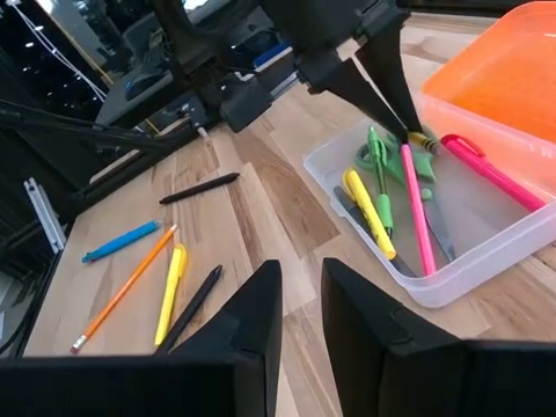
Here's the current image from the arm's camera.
<question>i need the depth for the surface at (x=74, y=334)
(in centimetres)</question>
<answer>42.3cm</answer>
<question>What's the range from the camera to the surface at (x=180, y=221), in centimetres?</question>
<answer>49.7cm</answer>
<question>Using depth, how far is the surface at (x=74, y=334) from the surface at (x=550, y=96), in centimetres?</question>
<answer>53.2cm</answer>
<question>What distance is there between the surface at (x=22, y=158) and the surface at (x=180, y=221), in centimetres?</question>
<answer>38.7cm</answer>
<question>What's the range from the camera to the surface at (x=22, y=158), in centimetres?</question>
<answer>65.8cm</answer>
<question>What distance is the surface at (x=167, y=20) from the camera at, in centimetres?</question>
<answer>55.7cm</answer>
